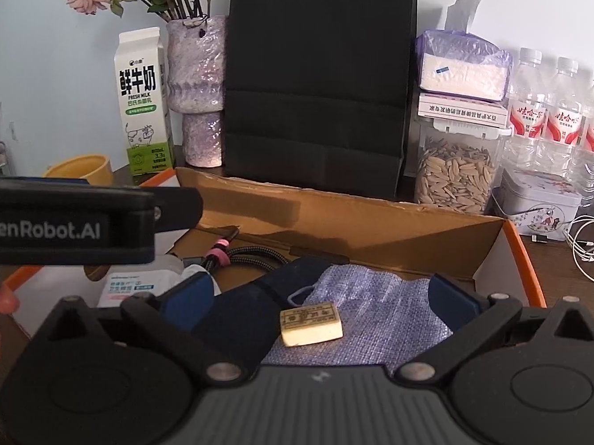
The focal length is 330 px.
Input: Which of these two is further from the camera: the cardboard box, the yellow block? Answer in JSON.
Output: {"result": "cardboard box"}
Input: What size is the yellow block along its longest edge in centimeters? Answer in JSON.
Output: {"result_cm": 3.1}
